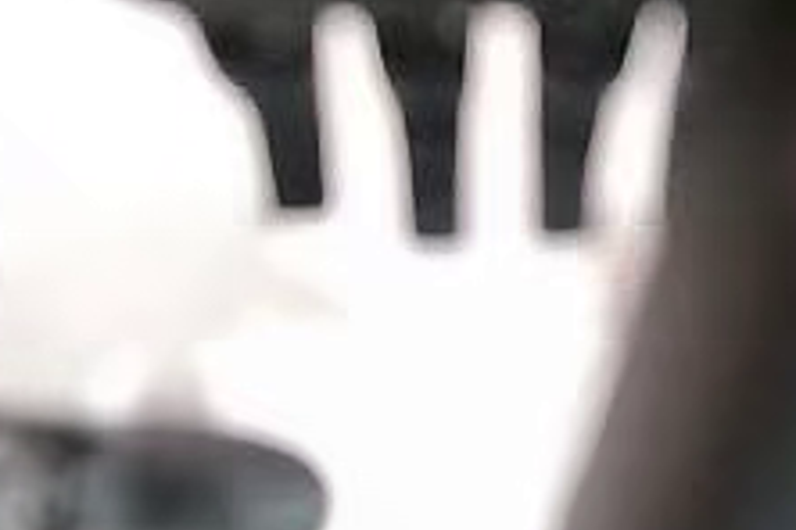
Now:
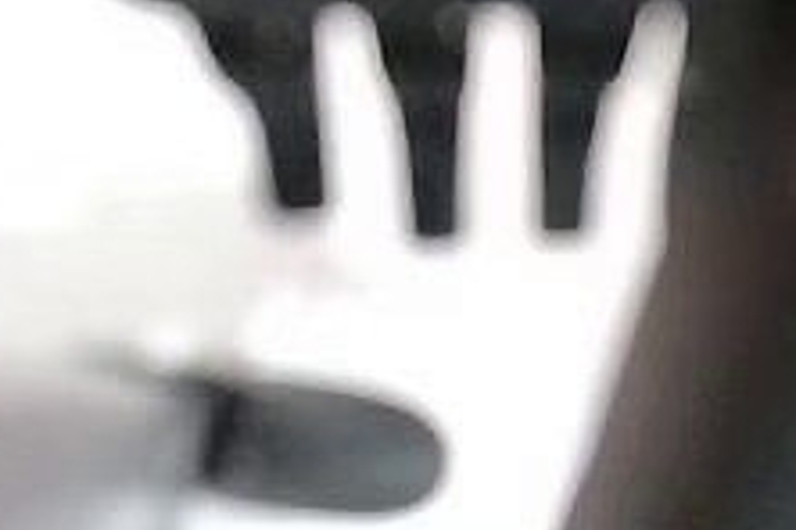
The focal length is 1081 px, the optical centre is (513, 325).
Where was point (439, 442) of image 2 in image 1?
[322, 486]
